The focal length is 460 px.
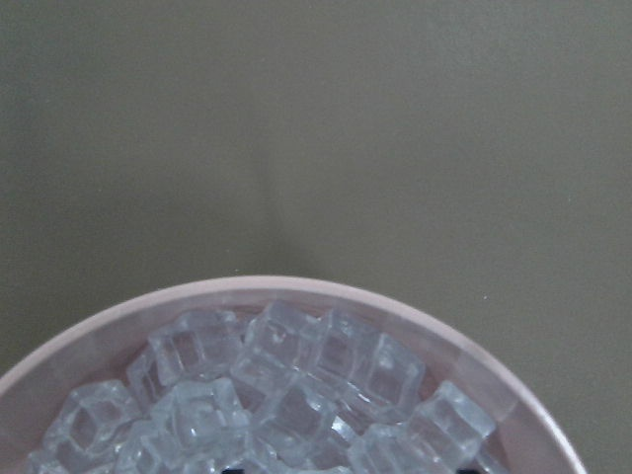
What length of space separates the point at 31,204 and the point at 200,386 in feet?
0.433

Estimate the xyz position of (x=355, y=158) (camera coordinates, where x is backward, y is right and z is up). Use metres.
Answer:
(-0.226, 0.019, 0.040)

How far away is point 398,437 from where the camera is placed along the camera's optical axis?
15.3 centimetres

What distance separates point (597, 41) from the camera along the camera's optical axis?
236mm

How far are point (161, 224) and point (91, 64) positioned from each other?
0.277ft

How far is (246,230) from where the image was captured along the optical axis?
0.729 ft

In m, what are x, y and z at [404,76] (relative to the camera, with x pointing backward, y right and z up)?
(-0.229, 0.044, 0.081)

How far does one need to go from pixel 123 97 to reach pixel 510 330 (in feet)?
0.722

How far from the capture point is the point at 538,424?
174mm

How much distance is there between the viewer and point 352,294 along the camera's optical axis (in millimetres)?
140

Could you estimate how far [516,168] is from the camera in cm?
23.1

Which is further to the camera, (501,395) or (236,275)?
(236,275)

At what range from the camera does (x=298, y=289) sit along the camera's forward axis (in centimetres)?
12.8

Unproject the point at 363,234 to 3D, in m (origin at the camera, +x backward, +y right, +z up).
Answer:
(-0.225, 0.023, 0.003)

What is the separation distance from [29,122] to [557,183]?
0.854 feet

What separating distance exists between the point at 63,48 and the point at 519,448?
260 millimetres

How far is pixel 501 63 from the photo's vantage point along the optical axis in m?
0.233

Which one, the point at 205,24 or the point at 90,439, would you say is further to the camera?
the point at 205,24

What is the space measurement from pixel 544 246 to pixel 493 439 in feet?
0.371

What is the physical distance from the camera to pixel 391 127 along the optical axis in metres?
0.228

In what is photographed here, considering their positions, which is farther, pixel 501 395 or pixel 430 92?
pixel 430 92
